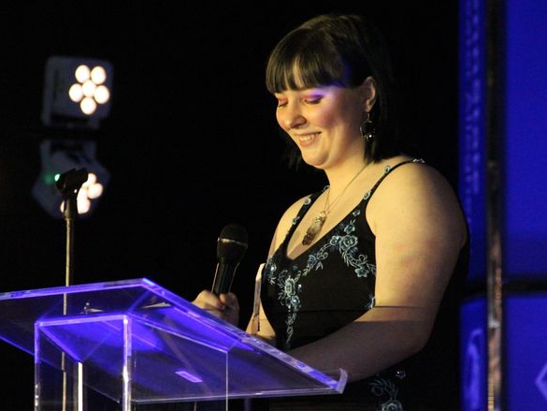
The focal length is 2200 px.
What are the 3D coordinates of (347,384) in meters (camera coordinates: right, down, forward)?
(0.13, 0.31, 3.77)

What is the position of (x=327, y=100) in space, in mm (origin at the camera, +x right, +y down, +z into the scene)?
(106, -205, 4318)

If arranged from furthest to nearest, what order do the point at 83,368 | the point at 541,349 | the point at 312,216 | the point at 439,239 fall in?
the point at 541,349 → the point at 312,216 → the point at 439,239 → the point at 83,368

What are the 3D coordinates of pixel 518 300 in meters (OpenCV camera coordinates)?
(0.90, 0.35, 8.06)

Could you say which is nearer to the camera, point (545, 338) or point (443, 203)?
point (443, 203)

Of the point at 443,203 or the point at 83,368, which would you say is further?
the point at 443,203

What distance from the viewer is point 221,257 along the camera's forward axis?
4.00 meters

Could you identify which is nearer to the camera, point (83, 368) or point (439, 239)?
point (83, 368)

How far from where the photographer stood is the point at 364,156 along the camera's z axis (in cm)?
438

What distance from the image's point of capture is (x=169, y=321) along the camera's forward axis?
2.89 meters

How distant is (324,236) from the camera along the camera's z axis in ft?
13.6

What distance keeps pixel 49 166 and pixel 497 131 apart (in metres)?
3.01

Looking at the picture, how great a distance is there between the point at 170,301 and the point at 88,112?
7876mm

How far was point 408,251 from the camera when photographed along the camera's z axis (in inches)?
147

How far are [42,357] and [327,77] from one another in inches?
53.0

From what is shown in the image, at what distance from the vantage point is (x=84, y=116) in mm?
10531

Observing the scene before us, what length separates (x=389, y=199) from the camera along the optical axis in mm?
3926

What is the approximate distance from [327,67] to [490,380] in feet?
13.1

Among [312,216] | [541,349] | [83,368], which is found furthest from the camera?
[541,349]

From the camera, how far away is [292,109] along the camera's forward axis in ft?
14.4

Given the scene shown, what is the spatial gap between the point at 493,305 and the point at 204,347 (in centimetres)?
515

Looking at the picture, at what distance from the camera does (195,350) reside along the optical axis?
3.04m

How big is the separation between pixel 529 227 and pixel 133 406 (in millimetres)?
5234
